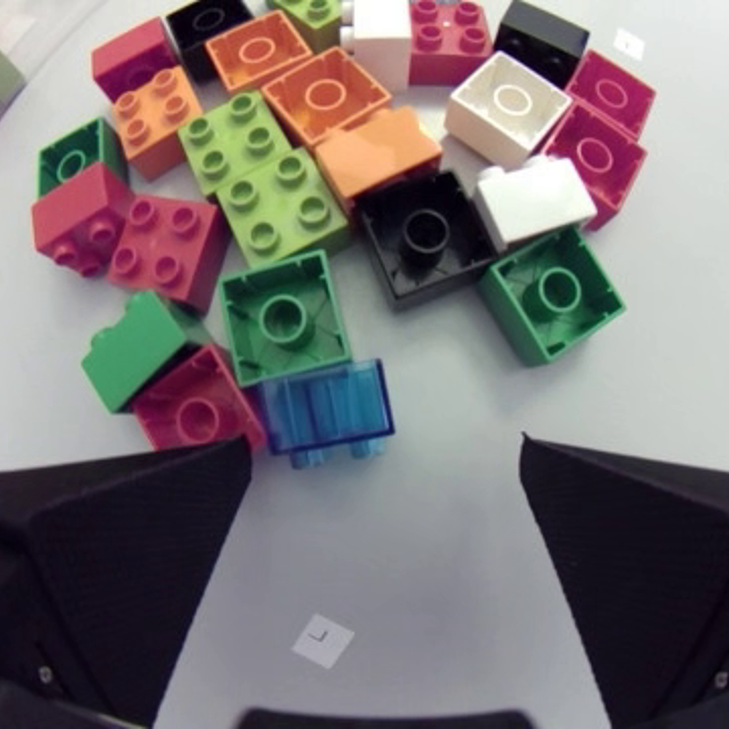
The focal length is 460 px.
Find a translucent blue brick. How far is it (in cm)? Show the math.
Position in the image: (325, 403)
Edges: (267, 428), (387, 404)
Size in pixels = sqrt((387 - 267)**2 + (428 - 404)**2) = 122 px
Actual size ~ 3.0 cm
Depth = focal length * actual size / size in pixels = 460 * 3.0 / 122 = 11.3 cm
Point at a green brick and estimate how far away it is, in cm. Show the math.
Position in the image: (288, 337)
Edges: (227, 332), (337, 304)
Size in pixels = sqrt((337 - 227)**2 + (332 - 304)**2) = 114 px
Actual size ~ 3.2 cm
Depth = focal length * actual size / size in pixels = 460 * 3.2 / 114 = 12.9 cm
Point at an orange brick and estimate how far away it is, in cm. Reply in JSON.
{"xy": [156, 108], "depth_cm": 13.8}
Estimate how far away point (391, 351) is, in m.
0.14
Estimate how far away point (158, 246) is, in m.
0.13
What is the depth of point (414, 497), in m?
0.14
